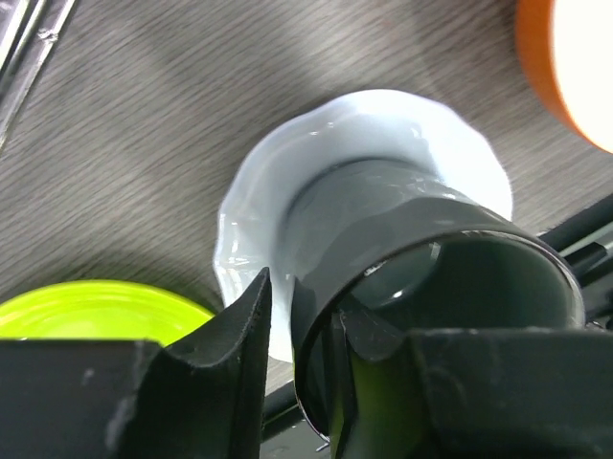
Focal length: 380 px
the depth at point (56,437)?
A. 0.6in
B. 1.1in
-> B.
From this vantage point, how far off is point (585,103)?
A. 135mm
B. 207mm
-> A.
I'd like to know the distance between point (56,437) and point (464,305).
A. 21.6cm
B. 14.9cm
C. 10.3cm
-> B.
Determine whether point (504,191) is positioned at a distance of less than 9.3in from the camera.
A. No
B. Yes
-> B.
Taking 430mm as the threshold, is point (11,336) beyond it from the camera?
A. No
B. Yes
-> A.
